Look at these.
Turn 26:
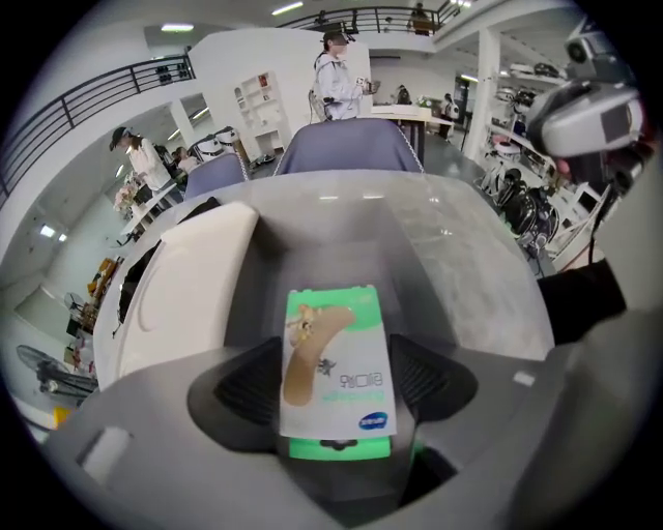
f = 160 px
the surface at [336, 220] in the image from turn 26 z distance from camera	14.8 centimeters
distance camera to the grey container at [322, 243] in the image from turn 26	17.1 centimeters
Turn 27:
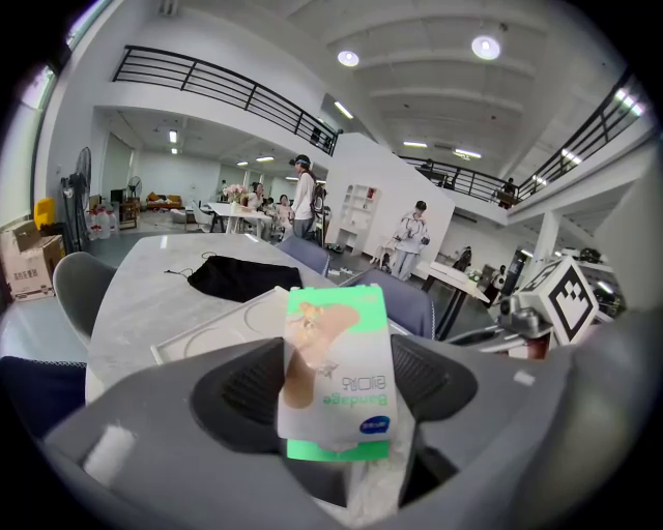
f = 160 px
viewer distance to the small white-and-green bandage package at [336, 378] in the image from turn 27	7.6 centimeters
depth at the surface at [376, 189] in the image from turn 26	24.5 centimeters
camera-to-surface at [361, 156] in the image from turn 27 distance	375.0 centimeters
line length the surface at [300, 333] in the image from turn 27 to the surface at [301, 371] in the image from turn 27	2.3 centimeters
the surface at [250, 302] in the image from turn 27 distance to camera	25.5 centimeters
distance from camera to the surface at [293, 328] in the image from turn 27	9.3 centimeters
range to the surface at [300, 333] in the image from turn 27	9.2 centimeters
